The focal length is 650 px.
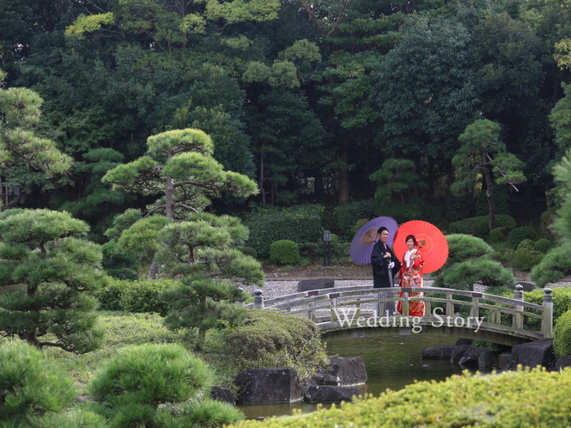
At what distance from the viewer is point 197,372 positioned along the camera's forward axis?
5.00m

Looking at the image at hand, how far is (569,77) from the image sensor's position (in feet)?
75.6

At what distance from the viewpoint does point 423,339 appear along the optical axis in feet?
43.4

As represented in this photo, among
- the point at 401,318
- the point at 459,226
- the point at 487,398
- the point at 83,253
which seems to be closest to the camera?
the point at 487,398

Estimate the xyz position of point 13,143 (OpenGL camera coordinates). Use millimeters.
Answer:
(-4196, 1089, -10054)

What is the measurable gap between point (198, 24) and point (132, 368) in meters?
21.4

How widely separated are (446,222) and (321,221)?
183 inches

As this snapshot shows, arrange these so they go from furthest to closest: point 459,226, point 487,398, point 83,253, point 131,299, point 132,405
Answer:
point 459,226
point 131,299
point 83,253
point 132,405
point 487,398

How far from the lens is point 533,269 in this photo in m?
11.0

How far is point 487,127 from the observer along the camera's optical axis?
66.9 feet

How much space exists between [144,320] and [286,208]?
1365cm

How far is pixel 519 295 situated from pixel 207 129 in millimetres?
13819

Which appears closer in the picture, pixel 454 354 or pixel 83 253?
pixel 83 253

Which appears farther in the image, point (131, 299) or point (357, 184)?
point (357, 184)

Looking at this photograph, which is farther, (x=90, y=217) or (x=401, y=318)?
(x=90, y=217)

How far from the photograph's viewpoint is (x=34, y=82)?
24.7 metres

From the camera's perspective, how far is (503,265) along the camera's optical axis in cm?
1996

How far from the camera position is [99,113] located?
23.3m

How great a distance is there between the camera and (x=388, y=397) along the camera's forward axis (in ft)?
13.3

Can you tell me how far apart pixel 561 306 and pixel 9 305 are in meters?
8.14

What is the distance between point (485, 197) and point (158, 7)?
46.2 ft

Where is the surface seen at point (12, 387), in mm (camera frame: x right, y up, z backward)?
(-1723, -1095, -4118)

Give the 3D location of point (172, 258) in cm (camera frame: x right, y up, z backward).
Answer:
(-161, -64, -925)
